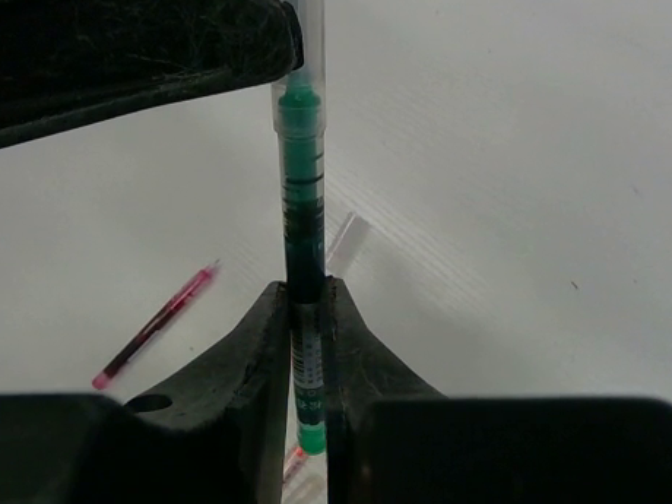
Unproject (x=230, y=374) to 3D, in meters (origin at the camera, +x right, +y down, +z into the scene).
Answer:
(-0.016, 0.018, 0.087)

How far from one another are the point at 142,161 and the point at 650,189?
1.143ft

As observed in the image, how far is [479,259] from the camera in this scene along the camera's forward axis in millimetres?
352

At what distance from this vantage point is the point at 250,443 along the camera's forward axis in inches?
2.10

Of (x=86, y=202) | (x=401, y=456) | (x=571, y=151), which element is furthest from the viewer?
(x=86, y=202)

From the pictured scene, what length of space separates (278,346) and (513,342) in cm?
26.5

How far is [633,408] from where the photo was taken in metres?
0.037

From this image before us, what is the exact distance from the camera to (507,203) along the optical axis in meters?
0.356

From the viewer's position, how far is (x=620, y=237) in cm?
33.5

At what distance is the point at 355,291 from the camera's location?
14.48 inches

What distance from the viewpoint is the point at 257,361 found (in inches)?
3.67

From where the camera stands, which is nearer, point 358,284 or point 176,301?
point 358,284

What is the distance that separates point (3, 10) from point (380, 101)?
323 mm

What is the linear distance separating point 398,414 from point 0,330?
0.477m

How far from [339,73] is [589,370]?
0.252m

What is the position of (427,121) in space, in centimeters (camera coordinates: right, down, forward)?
(6.1, -8.7, 38.2)

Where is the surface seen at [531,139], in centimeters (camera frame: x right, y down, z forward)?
(12.3, -7.1, 36.1)

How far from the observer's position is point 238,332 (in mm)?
106

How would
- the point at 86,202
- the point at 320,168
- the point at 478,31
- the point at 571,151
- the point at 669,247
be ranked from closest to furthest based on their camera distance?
the point at 320,168 < the point at 669,247 < the point at 571,151 < the point at 478,31 < the point at 86,202

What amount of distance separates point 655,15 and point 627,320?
19.7cm

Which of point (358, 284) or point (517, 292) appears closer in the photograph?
point (517, 292)

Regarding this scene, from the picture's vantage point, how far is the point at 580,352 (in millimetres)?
326

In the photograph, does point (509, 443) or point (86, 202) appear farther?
point (86, 202)
